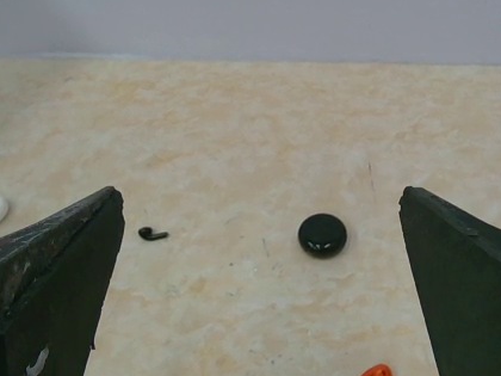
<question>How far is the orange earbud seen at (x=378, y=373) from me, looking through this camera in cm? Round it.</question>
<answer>36</answer>
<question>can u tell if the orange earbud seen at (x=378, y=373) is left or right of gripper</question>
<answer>right</answer>
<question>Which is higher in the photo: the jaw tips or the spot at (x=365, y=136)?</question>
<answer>the spot at (x=365, y=136)</answer>
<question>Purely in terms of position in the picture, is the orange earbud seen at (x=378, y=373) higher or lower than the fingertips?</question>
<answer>lower</answer>
